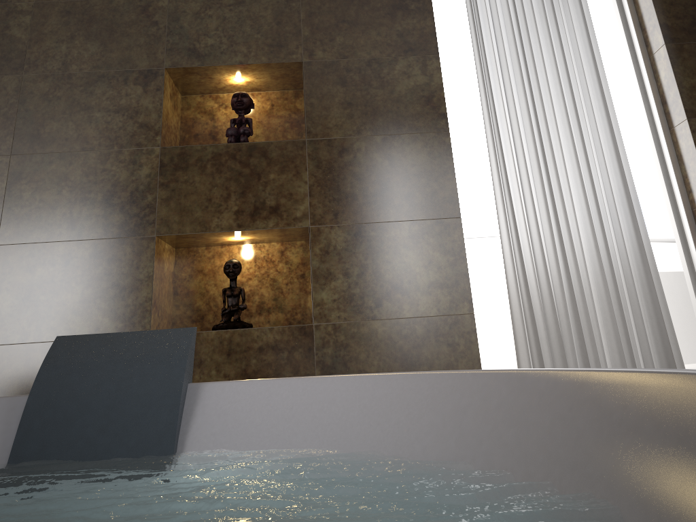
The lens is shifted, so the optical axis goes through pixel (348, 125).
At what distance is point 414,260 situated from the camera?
7.28 feet

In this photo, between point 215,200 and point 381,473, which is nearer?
point 381,473

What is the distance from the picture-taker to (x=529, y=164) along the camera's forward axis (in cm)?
234

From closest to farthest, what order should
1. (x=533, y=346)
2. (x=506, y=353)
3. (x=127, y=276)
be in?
1. (x=533, y=346)
2. (x=127, y=276)
3. (x=506, y=353)

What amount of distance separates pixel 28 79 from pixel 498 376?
2.28 meters

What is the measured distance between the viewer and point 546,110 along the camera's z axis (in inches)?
95.8

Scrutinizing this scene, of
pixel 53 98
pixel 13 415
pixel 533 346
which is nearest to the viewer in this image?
pixel 13 415

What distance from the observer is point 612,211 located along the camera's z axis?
2253mm

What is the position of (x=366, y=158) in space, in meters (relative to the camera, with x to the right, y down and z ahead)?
(0.08, 0.13, 2.36)

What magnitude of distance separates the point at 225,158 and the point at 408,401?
4.89 ft

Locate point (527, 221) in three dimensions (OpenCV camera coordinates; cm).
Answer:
(69, 37, 226)

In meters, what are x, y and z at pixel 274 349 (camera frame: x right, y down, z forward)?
(-0.26, 0.80, 2.10)

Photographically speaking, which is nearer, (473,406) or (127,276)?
(473,406)

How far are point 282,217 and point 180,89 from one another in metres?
0.84

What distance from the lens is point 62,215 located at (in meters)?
2.26

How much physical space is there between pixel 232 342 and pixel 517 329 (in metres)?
1.02

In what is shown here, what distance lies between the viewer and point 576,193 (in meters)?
2.30

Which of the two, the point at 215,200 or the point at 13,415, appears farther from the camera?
the point at 215,200

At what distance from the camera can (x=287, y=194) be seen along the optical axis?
7.55ft

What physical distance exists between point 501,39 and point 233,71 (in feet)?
3.82

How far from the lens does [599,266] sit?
7.10ft

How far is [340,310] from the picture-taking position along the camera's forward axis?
2.15 meters

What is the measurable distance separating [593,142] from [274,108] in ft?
4.58
